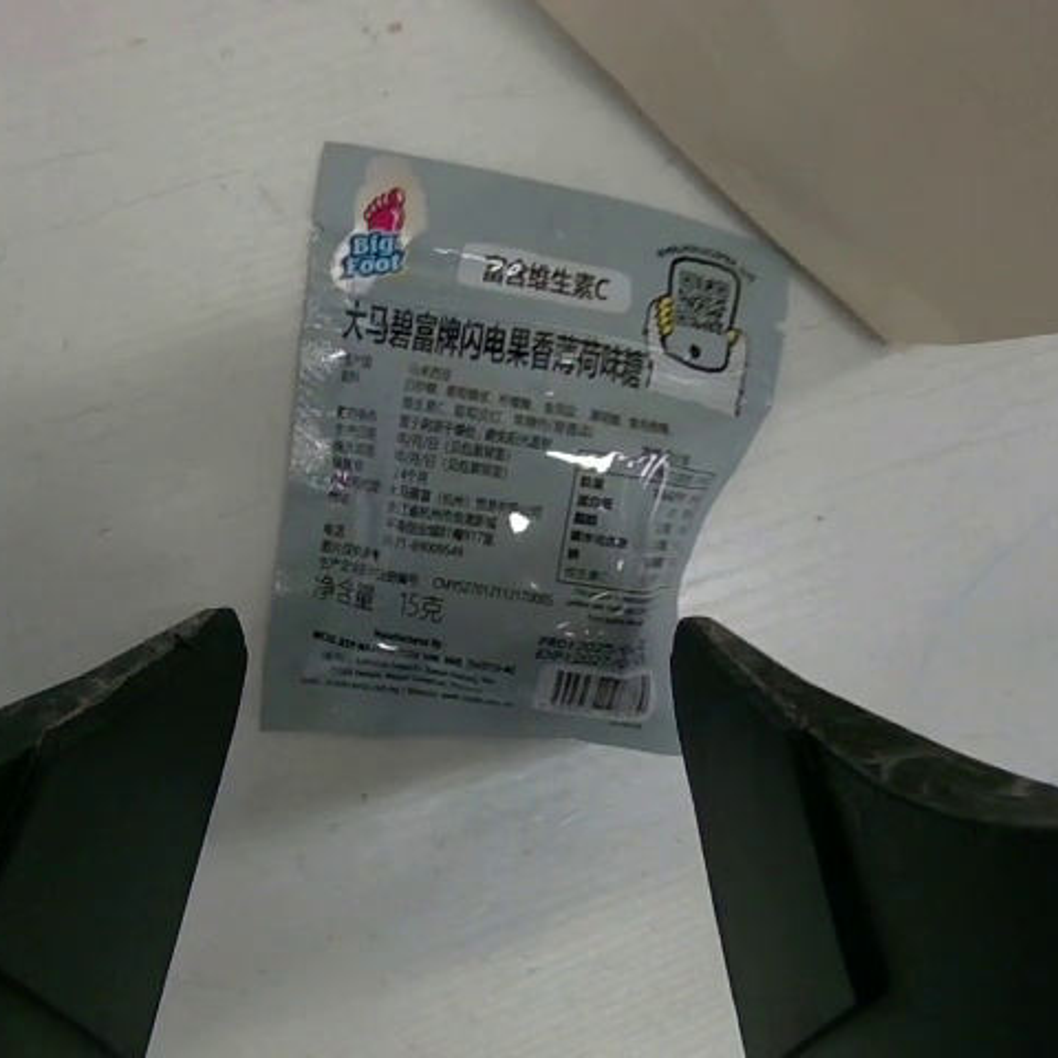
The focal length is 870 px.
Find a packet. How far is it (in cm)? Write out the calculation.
Location: (536, 362)
Edge pixels: (497, 734), (558, 188)
Span in pixels = √((558 − 497)² + (734 − 188)²) = 549 px
Real span ≈ 10.5 cm
Distance from the camera = focal length × real span ÷ span in pixels = 870 × 10.5 ÷ 549 = 16.6 cm
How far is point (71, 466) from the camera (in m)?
0.151
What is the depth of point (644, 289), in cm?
16.5
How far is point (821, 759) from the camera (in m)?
0.085
